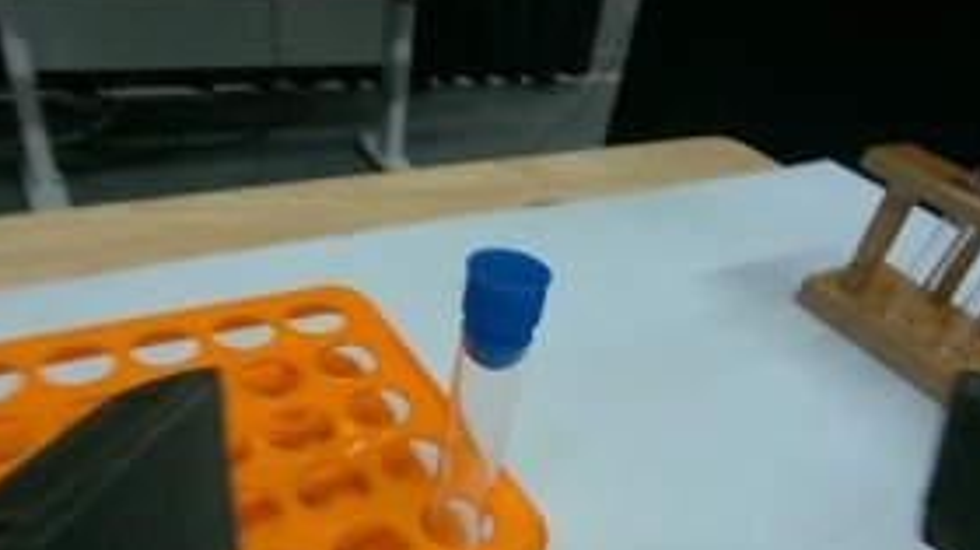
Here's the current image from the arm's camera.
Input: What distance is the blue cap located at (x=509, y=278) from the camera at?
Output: 5.6 in
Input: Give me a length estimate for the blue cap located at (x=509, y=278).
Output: 0.9 in
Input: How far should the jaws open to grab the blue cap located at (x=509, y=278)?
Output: 0.6 in
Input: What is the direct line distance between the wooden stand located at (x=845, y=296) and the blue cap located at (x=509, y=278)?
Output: 11.6 in
